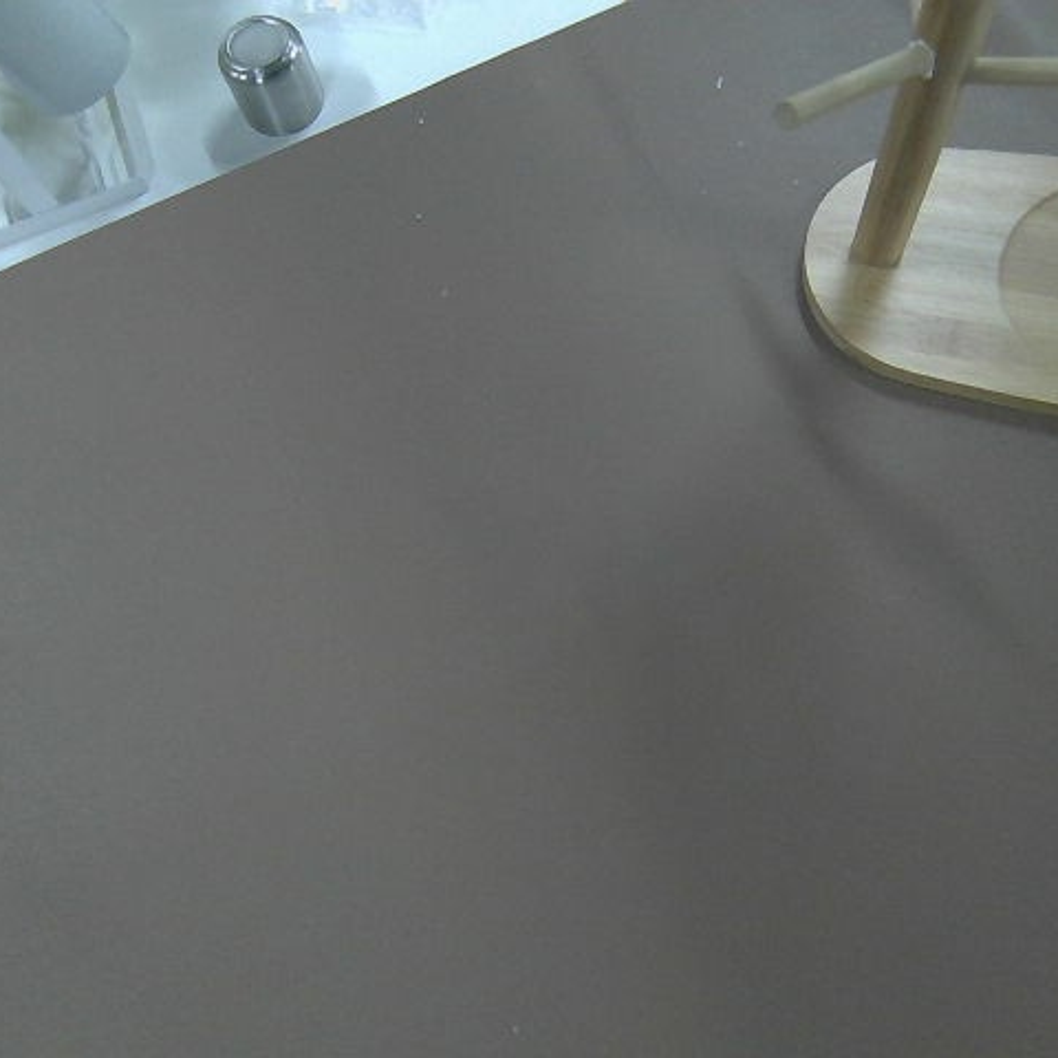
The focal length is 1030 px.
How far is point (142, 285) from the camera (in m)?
0.538
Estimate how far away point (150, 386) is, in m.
0.516
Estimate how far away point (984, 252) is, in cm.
48.8
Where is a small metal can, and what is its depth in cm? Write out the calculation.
Pixel: (265, 60)
Edges: (232, 94), (309, 56)
Size in pixels = sqrt((309 - 232)^2 + (94 - 56)^2) = 86 px
Real size: about 5.9 cm
Depth = focal length * real size / size in pixels = 1030 * 5.9 / 86 = 70.7 cm
